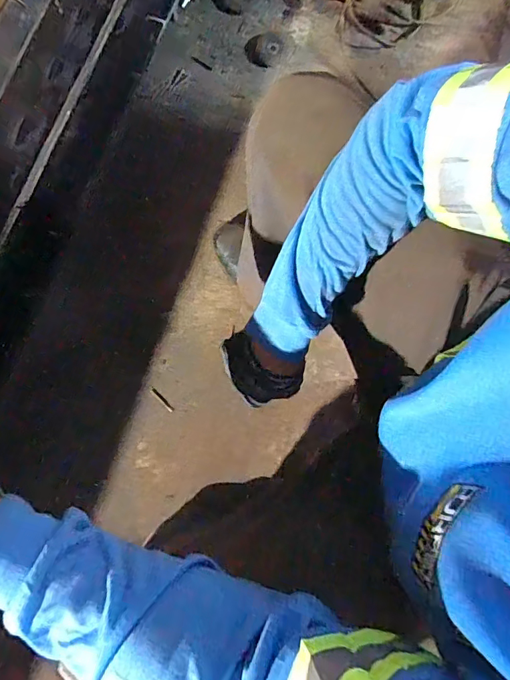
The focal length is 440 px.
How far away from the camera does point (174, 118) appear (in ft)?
2.742

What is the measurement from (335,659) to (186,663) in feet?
0.296

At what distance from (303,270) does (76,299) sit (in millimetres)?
522

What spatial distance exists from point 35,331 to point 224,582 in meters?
0.587

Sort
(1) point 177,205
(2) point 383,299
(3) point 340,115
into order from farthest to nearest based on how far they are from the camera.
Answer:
(1) point 177,205 > (2) point 383,299 > (3) point 340,115

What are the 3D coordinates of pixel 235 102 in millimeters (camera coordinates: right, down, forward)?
(-43, -516, 895)

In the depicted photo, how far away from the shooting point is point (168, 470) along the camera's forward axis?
81.3cm

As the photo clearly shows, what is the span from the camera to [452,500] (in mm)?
308

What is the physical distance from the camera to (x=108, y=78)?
0.738m

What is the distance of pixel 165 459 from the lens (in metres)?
0.815

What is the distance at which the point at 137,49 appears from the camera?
30.23 inches

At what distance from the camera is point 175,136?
2.738ft

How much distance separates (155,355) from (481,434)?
62.6 cm

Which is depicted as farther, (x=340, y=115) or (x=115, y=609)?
(x=340, y=115)

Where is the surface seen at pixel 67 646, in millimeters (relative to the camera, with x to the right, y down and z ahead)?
(-118, 189, 291)

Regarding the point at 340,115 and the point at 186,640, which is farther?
the point at 340,115

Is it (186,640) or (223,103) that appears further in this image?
(223,103)

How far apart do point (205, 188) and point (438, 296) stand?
1.833ft

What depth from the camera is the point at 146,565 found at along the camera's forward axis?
326 mm

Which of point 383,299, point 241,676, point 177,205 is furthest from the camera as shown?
point 177,205

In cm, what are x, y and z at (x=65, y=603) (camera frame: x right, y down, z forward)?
(-12.1, 16.4, 29.1)

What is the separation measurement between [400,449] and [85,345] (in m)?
0.604

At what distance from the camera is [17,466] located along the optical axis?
747 mm
